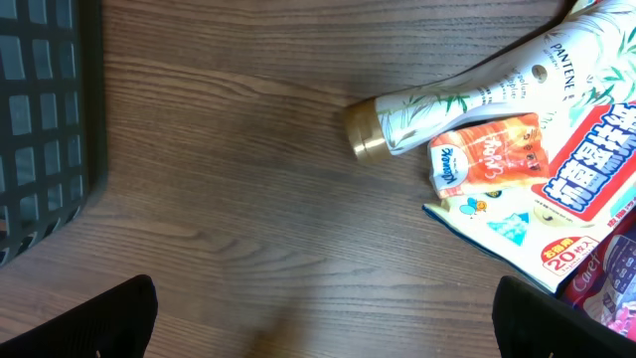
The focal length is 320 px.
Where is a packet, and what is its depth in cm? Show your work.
Location: (489, 158)
Edge pixels: (480, 126), (493, 190)
Size in pixels = √((493 - 480)² + (190 - 126)²) = 65 px
Physical size ≈ 4.8 cm
Depth = focal length × physical size / size in pixels = 320 × 4.8 / 65 = 23.6 cm
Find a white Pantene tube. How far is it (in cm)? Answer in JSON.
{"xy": [551, 76], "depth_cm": 20.0}
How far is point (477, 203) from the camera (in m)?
0.248
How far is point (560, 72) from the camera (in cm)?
19.9
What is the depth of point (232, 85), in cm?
28.6
